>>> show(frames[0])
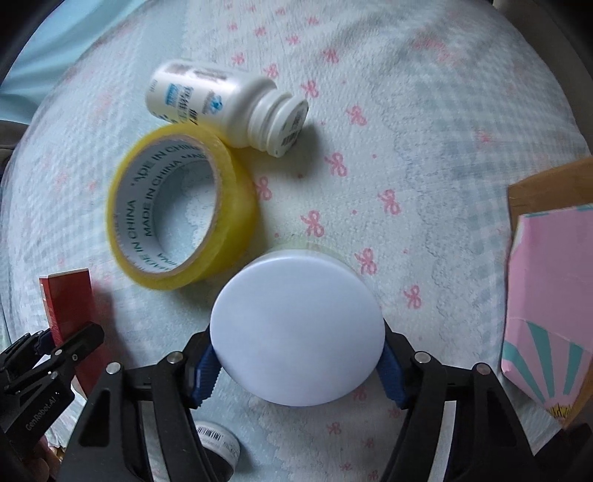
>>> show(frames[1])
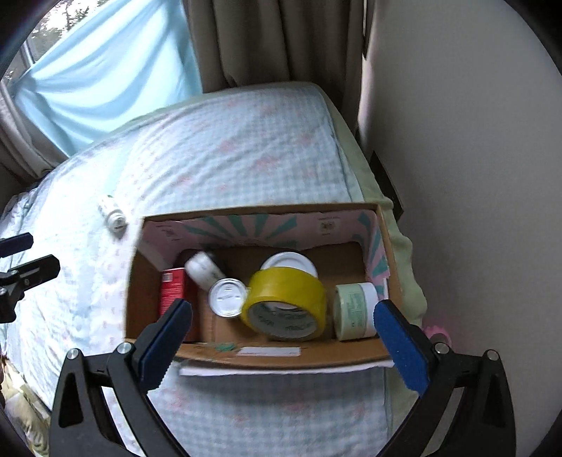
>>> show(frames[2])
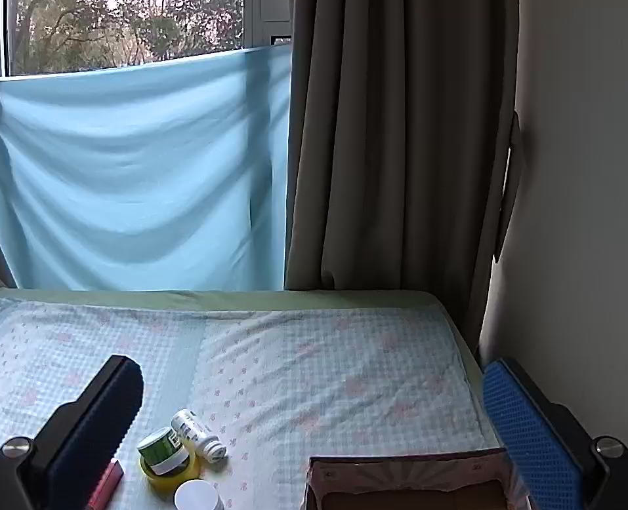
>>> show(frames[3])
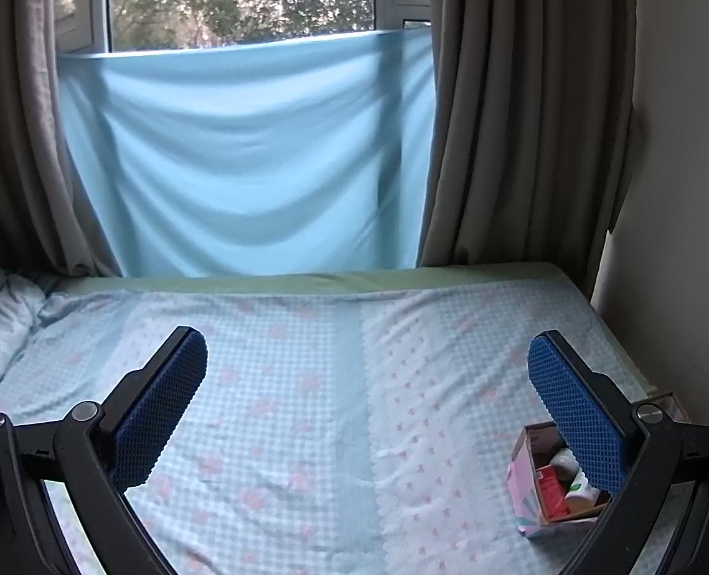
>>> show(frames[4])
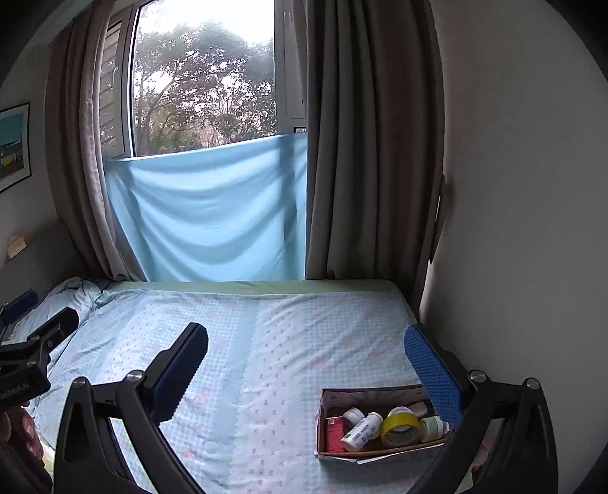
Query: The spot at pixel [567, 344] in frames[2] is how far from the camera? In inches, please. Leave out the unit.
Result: 27.9
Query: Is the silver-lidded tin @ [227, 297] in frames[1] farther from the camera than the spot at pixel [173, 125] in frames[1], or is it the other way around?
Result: spot at pixel [173, 125] in frames[1]
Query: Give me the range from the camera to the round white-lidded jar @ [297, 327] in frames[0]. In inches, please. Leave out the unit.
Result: 3.1
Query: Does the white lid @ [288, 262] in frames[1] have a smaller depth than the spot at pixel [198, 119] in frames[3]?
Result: yes
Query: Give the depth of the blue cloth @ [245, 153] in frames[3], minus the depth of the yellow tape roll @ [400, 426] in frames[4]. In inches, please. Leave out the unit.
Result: 25.8
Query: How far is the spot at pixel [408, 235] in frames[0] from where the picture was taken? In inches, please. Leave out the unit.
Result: 5.0
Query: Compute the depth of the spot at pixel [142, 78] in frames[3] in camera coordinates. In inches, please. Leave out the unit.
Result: 35.5
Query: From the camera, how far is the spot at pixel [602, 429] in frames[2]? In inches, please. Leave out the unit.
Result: 21.9
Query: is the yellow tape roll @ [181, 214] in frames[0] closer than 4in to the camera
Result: no
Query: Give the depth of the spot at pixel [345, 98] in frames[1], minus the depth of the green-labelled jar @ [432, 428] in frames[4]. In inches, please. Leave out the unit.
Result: 9.1
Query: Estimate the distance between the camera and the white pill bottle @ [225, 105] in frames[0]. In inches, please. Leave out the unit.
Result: 3.8
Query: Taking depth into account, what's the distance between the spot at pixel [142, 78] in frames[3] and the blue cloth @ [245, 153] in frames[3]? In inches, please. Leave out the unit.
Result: 16.6
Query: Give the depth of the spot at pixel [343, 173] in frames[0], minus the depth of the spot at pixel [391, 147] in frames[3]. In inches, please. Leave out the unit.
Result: -37.6
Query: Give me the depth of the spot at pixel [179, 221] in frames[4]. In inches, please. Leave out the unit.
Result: 45.2
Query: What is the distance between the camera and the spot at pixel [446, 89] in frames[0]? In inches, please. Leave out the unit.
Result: 4.5
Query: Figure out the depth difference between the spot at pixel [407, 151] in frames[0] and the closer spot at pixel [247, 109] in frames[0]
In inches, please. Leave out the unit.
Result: 1.0
